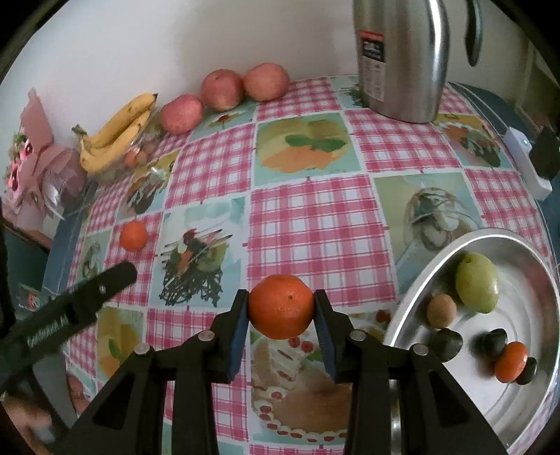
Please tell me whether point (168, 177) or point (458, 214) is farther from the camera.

Point (168, 177).

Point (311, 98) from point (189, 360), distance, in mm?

331 millimetres.

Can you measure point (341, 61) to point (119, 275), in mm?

421 millimetres.

